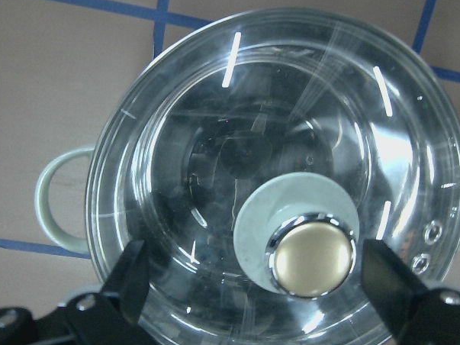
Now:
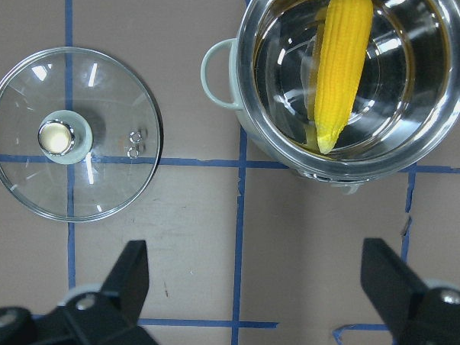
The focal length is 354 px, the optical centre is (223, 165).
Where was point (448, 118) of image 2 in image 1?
hidden
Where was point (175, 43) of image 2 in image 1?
[43, 69]
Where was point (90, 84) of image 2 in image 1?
out of view
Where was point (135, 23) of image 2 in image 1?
out of view
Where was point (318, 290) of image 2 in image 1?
out of view
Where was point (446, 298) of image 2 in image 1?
on the gripper
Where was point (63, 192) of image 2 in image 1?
out of view
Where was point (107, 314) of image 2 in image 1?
on the gripper
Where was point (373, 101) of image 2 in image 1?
hidden
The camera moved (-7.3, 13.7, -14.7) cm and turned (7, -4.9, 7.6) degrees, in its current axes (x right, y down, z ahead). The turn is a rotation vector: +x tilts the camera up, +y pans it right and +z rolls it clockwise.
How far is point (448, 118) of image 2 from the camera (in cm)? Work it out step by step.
In image 1: hidden, so can't triangulate
Estimated depth: about 36.4 cm
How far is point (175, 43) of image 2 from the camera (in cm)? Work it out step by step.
In image 1: (43, 69)
Lens distortion: small
With the camera's turn undone = (43, 69) rotated by (-7, 4.9, -7.6) degrees = (75, 138)
Parallax in x = 75 - 175 = -100 px
Pixels from centre = 75 - 223 = -148 px
Depth = (focal length * move right - pixels from centre * move ahead) / parallax = (354 * (-7.3) - (-148) * (-14.7)) / (-100) = (-2584.2 - 2175.6) / (-100) = -4759.8 / (-100) = 47.6 cm
